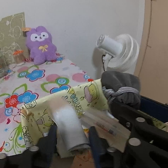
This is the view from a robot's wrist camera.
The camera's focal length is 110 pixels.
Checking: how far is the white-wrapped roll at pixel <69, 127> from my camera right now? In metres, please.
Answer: 0.106 m
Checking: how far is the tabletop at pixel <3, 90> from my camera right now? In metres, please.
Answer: 0.337 m
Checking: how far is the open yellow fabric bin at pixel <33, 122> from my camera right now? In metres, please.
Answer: 0.162 m
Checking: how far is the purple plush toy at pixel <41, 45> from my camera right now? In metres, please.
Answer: 0.474 m
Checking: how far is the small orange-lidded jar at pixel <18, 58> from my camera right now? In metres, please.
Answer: 0.474 m
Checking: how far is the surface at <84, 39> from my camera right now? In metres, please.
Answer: 0.729 m
